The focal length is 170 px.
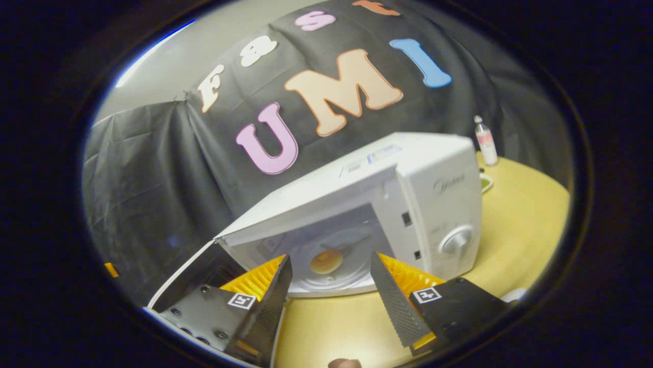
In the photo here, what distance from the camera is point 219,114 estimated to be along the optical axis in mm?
580

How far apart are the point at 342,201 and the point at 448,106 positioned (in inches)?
25.72

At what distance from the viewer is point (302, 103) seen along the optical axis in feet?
1.801

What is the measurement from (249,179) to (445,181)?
0.725m

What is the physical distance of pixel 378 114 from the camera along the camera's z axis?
52.1 centimetres

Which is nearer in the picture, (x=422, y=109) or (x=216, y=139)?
(x=422, y=109)

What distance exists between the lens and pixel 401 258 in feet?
0.660

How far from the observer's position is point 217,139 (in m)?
0.604

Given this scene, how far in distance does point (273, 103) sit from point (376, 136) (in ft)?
1.432

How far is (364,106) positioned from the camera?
0.519 meters

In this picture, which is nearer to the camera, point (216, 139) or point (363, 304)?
point (363, 304)

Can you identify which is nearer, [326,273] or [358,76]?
[326,273]

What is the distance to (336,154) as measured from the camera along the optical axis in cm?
60.5

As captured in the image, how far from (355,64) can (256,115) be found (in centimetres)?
46.8

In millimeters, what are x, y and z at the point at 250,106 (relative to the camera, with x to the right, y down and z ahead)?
(-331, -395, 568)

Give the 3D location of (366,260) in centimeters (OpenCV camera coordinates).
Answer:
(7.8, 16.4, 29.0)

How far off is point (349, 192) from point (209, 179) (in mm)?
781

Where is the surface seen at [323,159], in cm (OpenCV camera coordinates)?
(-1.7, -12.3, 61.9)

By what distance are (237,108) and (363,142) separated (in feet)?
1.899

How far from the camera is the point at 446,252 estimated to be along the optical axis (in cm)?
14.6

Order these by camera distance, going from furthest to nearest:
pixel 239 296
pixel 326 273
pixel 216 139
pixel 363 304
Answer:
pixel 216 139, pixel 326 273, pixel 363 304, pixel 239 296

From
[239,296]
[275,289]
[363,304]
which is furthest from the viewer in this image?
[363,304]

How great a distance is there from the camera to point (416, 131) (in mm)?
516
